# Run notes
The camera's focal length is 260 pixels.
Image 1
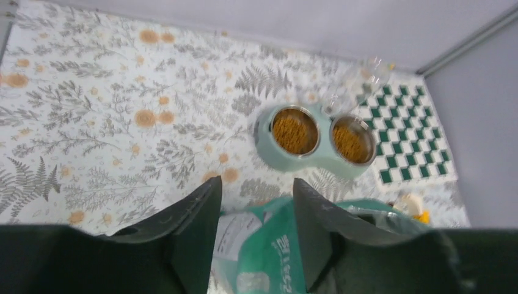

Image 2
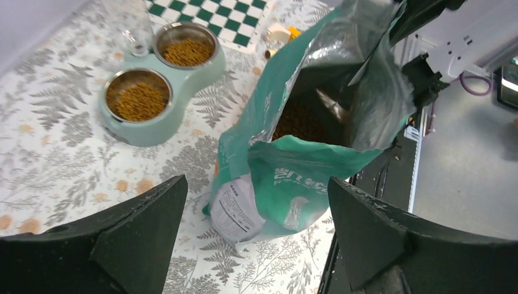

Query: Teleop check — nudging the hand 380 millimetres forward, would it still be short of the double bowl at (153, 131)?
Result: no
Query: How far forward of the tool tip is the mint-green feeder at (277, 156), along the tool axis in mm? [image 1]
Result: 264
